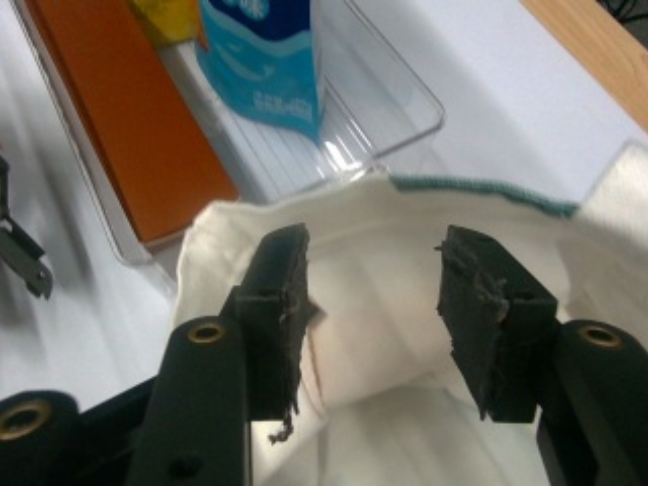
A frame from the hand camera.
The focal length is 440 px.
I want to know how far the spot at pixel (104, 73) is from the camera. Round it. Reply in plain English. The estimated depth of the spot at pixel (104, 73) from the camera is 23 cm.
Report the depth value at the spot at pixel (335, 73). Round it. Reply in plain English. The spot at pixel (335, 73) sits 31 cm from the camera.
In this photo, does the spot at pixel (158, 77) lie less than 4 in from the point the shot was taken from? No
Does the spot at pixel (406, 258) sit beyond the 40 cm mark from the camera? No
